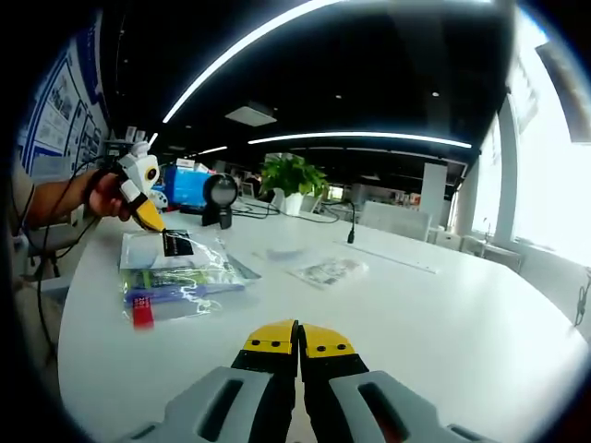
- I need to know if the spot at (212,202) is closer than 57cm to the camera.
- yep
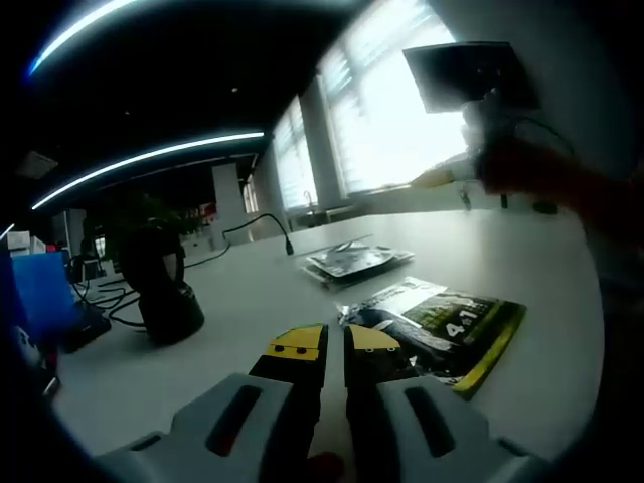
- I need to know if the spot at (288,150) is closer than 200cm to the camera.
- nope
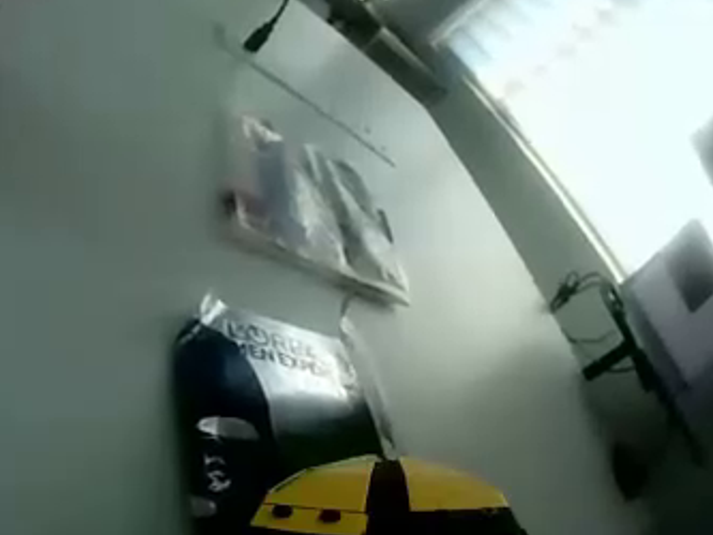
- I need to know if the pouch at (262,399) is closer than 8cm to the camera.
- nope
